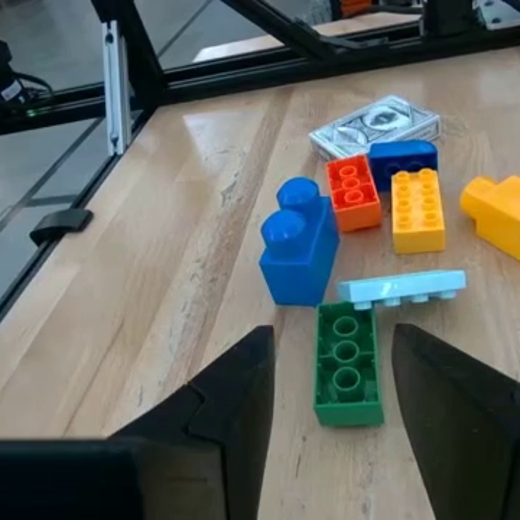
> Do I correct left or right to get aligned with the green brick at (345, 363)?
Easy: right.
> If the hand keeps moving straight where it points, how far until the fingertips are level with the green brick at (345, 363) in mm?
Roughly 104 mm.
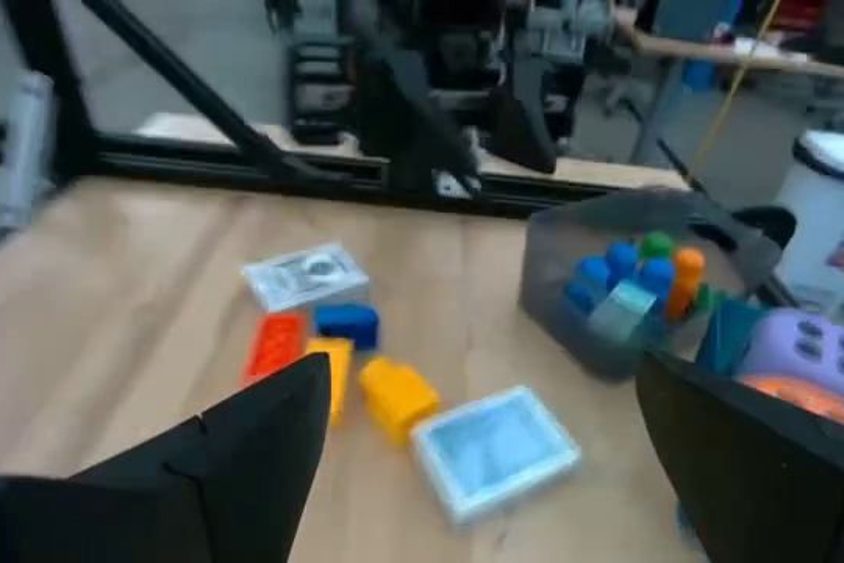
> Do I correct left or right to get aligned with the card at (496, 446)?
Easy: right.
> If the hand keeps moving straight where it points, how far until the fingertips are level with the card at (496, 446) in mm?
Roughly 168 mm.
